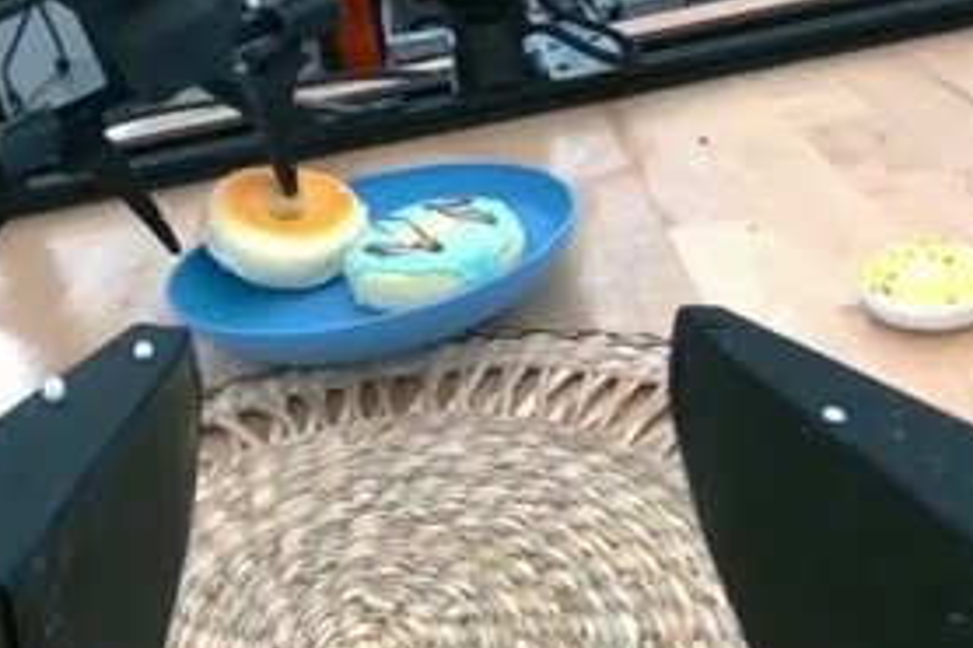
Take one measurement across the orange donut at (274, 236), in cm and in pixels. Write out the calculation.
Real size ≈ 7.5 cm
Opposite edges: (208, 229), (362, 229)
Size in pixels = 362 − 208 = 154 px
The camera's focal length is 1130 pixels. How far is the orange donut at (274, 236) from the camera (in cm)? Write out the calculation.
Depth = focal length × real size ÷ size in pixels = 1130 × 7.5 ÷ 154 = 55.0 cm
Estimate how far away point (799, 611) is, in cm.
8.3
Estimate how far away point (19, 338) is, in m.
0.61
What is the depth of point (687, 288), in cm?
49.2
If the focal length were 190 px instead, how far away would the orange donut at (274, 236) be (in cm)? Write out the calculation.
Depth = focal length × real size ÷ size in pixels = 190 × 7.5 ÷ 154 = 9.3 cm
